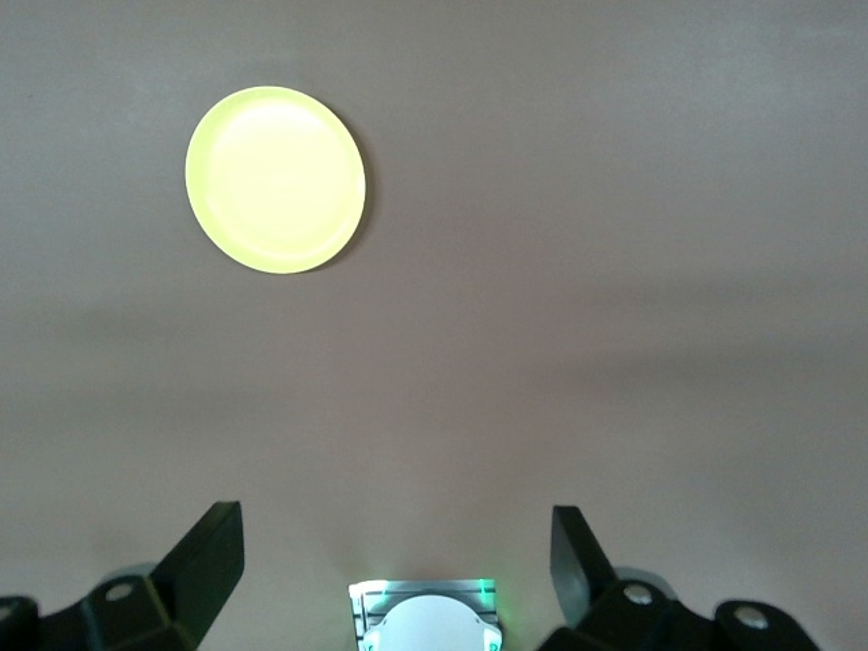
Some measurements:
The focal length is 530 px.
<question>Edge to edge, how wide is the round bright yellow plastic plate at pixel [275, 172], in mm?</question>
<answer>about 182 mm</answer>
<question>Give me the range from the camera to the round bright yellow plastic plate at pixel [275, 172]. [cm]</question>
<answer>about 54.2 cm</answer>
